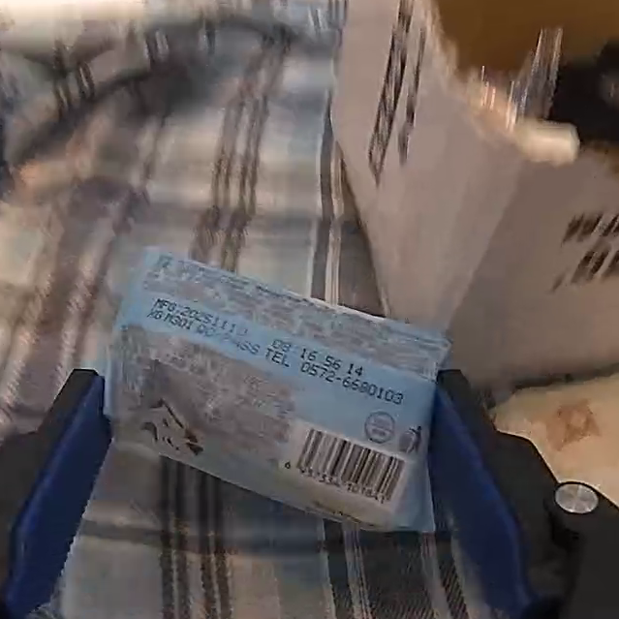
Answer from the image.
The tissue box at x=307, y=402 is approximately 0.040 m in width.
Ranking the cardboard box at x=593, y=258 and the tissue box at x=307, y=402 by depth, the farther comes out as the cardboard box.
